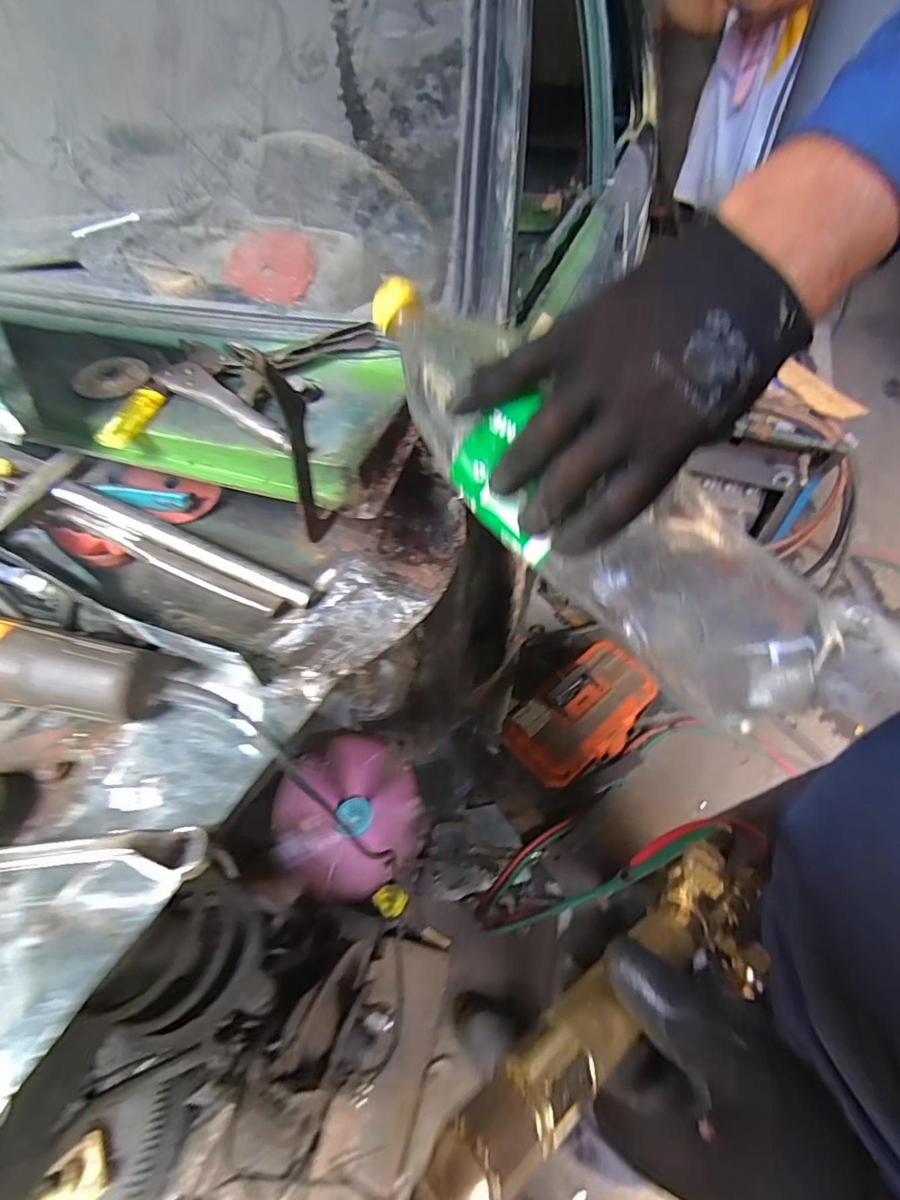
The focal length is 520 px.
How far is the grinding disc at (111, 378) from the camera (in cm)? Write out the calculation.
Edge pixels: (71, 387), (150, 371)
Actual size ≈ 7.7 cm
Size in the image = sqrt((150 - 71)^2 + (387 - 371)^2) = 81 px
Depth = focal length * actual size / size in the image = 520 * 7.7 / 81 = 49.4 cm
